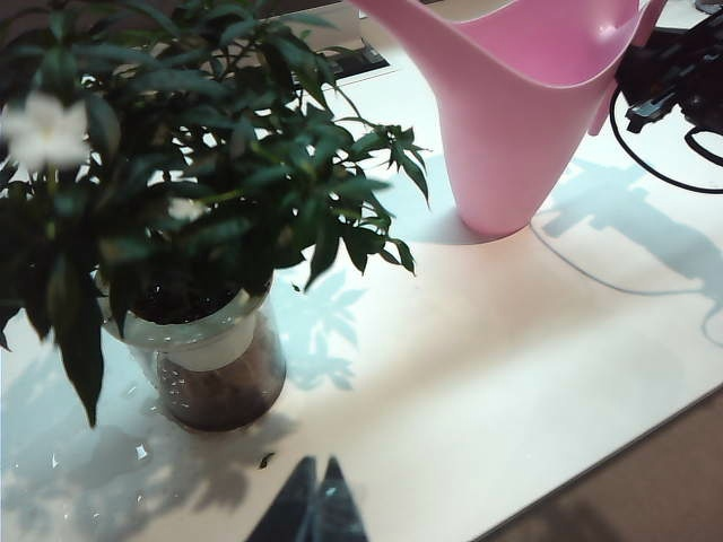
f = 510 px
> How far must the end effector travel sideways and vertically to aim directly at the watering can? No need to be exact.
right 5 inches, then up 1 inch
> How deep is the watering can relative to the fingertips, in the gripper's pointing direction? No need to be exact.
13 inches
